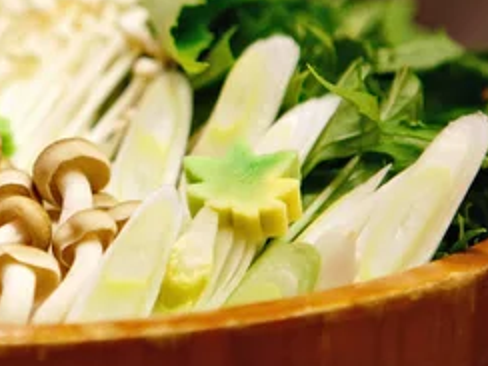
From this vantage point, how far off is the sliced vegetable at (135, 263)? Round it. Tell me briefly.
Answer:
61 cm.
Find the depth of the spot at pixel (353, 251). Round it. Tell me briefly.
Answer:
62 cm or so.
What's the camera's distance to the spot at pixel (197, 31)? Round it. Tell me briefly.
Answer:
Somewhere near 73 cm.
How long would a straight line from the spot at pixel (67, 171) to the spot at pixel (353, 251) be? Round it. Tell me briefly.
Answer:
9 cm or so.
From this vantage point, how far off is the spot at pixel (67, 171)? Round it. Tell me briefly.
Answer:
The camera is 65 cm from the spot at pixel (67, 171).
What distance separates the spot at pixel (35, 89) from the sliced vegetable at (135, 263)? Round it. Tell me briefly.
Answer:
Roughly 14 cm.
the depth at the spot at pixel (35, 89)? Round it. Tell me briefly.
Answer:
It's about 74 cm away.
